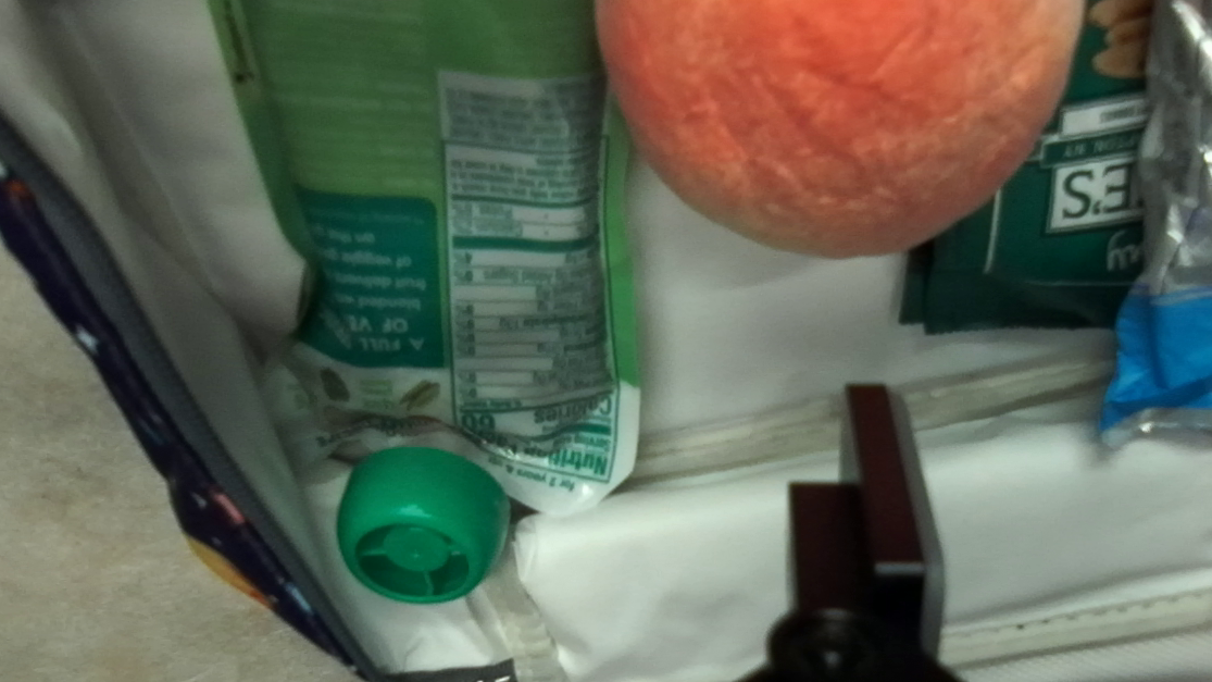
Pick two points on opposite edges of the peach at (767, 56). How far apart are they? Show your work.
Physical span ≈ 6.4 cm
Edge pixels: (603, 56), (1070, 56)
Span in the image = 1070 − 603 = 467 px
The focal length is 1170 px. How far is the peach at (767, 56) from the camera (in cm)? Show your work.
Distance from the camera = focal length × physical span / span in the image = 1170 × 6.4 / 467 = 16.0 cm
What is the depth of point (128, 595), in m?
0.309
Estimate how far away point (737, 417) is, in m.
0.262
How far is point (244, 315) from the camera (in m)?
0.225
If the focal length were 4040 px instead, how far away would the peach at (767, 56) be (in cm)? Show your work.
Distance from the camera = focal length × physical span / span in the image = 4040 × 6.4 / 467 = 55.4 cm
